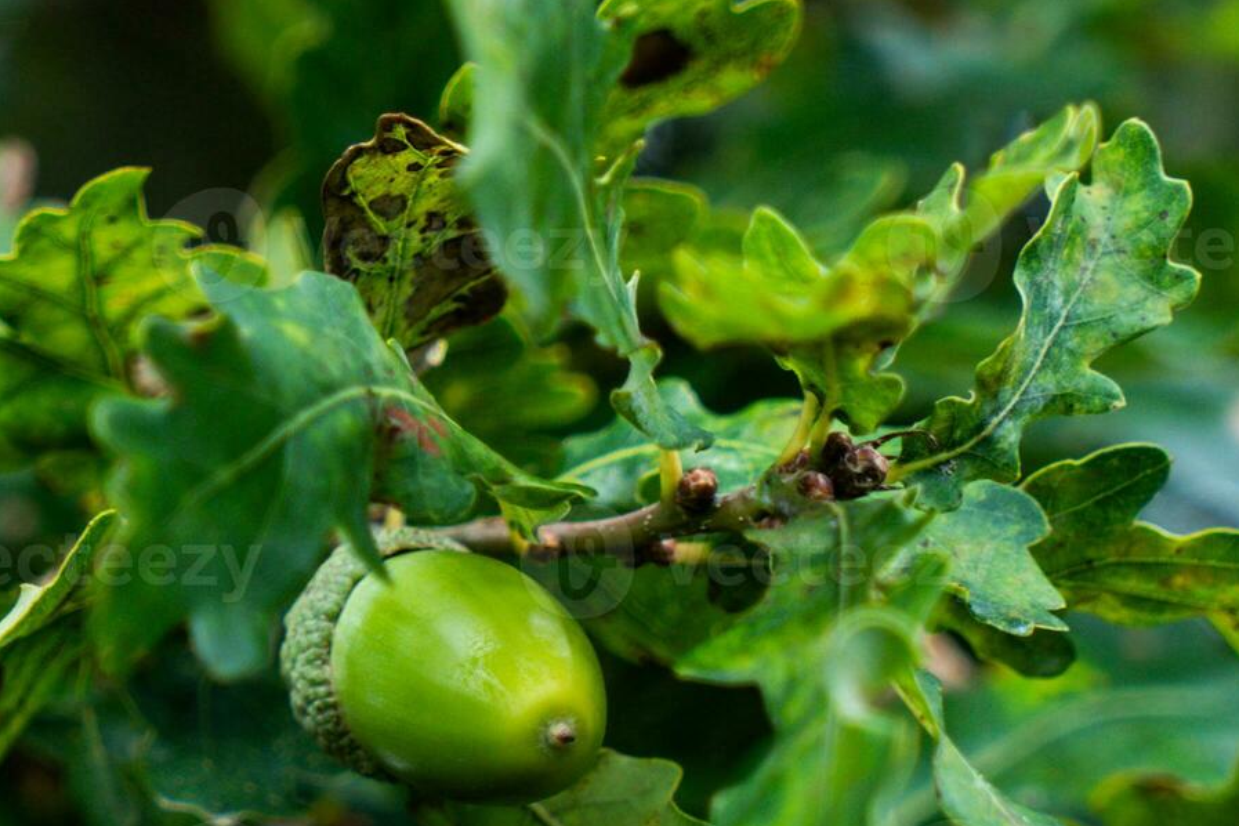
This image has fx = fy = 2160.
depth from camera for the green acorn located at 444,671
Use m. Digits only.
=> 0.152
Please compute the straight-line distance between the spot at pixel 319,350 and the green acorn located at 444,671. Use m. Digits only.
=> 0.025
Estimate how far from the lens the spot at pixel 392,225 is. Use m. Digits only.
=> 0.158
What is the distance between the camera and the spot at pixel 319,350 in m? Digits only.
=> 0.144
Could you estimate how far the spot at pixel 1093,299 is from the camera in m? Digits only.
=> 0.158
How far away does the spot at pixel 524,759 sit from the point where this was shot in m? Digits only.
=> 0.154
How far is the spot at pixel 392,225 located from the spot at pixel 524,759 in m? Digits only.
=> 0.040
